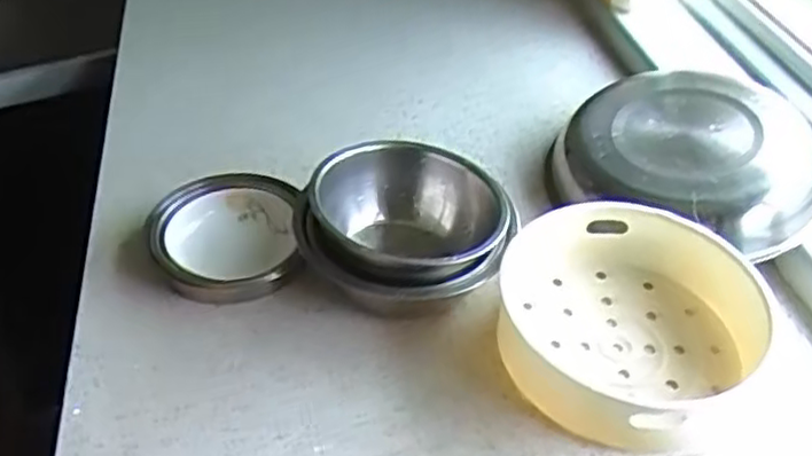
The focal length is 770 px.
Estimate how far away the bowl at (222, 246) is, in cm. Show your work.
Endpoints: (147, 239), (296, 239)
Actual size ≈ 12.4 cm
Size in pixels = 296 − 147 = 149 px
Depth = focal length × actual size / size in pixels = 770 × 12.4 / 149 = 64.1 cm
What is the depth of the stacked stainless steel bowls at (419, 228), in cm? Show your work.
Endpoints: (292, 226), (519, 226)
Actual size ≈ 18.1 cm
Size in pixels = 519 − 292 = 227 px
Depth = focal length × actual size / size in pixels = 770 × 18.1 / 227 = 61.4 cm
